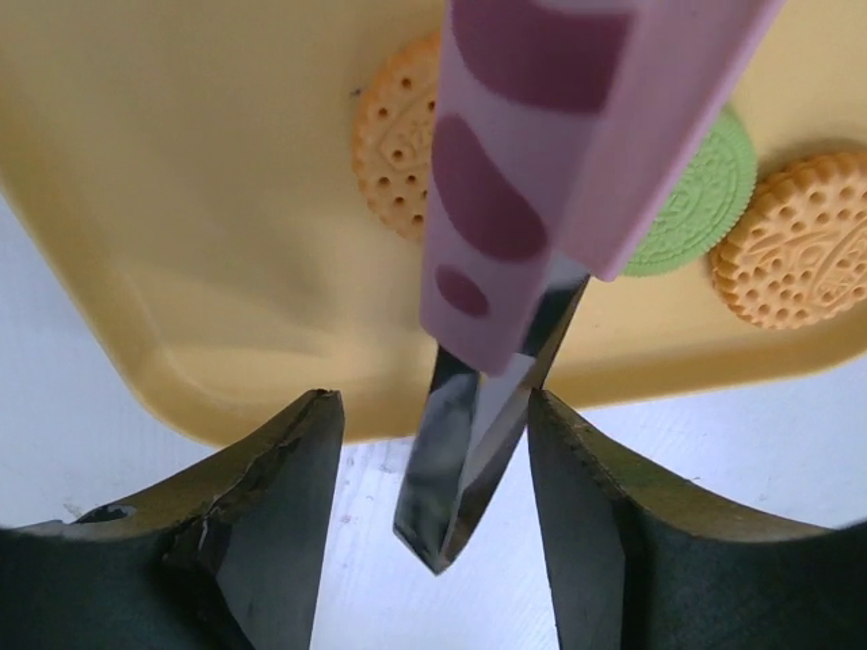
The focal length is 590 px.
Should someone push the green macaron leftward, as the camera sees it, to bring it within the gripper's reach?

Yes.

Which edge of the photo, left or right, is the green macaron farther from?

Left.

